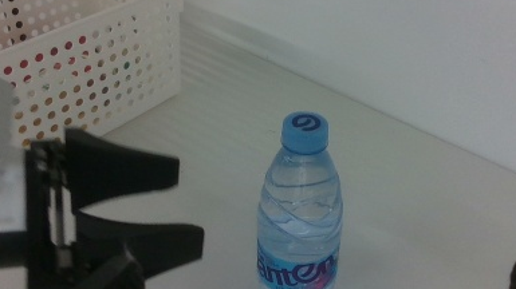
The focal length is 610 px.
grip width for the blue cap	3.0 cm
